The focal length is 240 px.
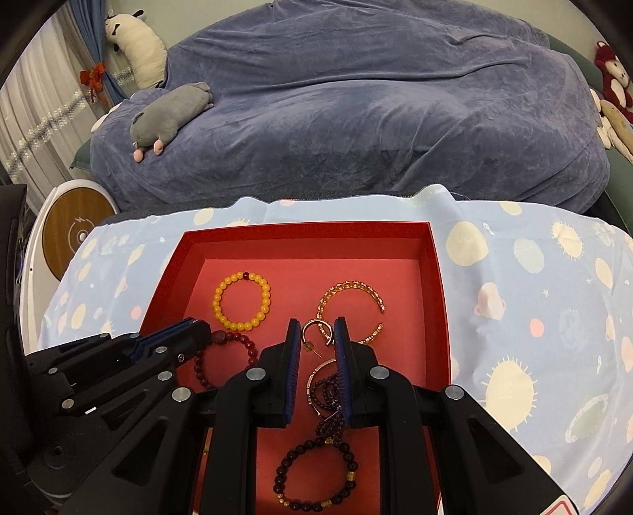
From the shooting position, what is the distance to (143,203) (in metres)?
0.845

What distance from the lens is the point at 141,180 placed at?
0.768 meters

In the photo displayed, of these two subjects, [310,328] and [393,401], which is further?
[310,328]

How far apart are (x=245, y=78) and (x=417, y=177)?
2.952 feet

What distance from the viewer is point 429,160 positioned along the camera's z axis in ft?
1.927

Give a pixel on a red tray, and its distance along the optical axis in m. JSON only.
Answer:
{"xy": [435, 277], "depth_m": 0.160}

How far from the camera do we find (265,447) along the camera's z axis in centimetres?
14.6

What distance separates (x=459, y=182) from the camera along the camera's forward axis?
0.617 meters

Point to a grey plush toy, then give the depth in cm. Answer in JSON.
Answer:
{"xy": [170, 115], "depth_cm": 69.1}

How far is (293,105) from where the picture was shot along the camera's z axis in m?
0.649

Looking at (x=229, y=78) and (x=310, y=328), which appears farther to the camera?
(x=229, y=78)

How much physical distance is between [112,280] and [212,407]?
14.32 inches

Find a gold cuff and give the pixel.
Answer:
(350,311)

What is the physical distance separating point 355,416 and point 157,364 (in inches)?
3.59

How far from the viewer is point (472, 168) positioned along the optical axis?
57.0cm

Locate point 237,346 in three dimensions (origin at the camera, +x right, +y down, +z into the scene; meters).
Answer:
(-0.070, 0.070, 0.200)

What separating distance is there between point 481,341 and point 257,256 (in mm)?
221

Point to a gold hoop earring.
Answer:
(316, 332)

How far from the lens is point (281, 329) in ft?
0.666

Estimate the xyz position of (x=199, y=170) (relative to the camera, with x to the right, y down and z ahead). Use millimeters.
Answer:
(-400, -326, 720)

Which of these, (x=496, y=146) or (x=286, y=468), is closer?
(x=286, y=468)
